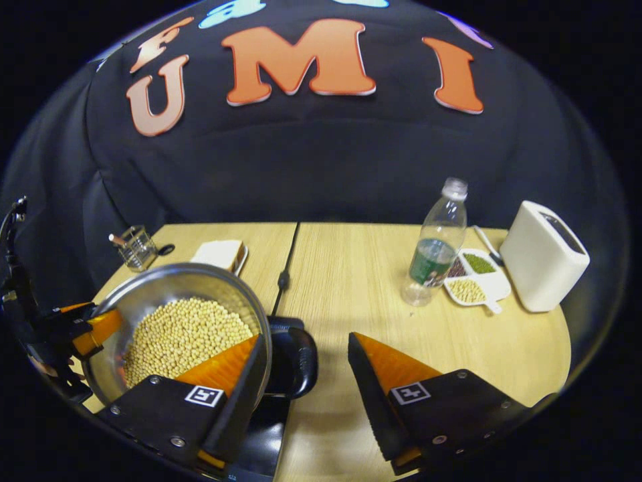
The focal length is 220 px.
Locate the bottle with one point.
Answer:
(433,248)

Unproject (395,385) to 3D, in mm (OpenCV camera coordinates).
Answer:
(35, 70, 73)

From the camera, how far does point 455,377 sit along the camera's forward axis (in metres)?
0.066

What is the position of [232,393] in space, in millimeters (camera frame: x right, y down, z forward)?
(-36, 72, 66)

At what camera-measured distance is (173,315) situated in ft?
0.671

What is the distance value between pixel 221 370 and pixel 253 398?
0.026 m

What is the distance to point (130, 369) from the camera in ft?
0.442

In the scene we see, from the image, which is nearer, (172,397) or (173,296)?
(172,397)

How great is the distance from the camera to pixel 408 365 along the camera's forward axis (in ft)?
0.295

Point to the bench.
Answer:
(343, 281)

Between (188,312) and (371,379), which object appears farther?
(188,312)

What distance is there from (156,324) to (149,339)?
0.026 meters

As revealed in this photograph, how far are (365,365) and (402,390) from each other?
38 millimetres

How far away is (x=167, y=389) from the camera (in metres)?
0.052

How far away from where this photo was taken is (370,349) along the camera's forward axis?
11.1 centimetres

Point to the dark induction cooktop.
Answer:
[269,435]

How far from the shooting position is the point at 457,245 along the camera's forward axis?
8.17 inches

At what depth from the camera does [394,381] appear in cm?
7.6

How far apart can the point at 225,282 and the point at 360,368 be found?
6.18 inches

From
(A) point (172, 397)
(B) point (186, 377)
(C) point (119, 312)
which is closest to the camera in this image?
(A) point (172, 397)
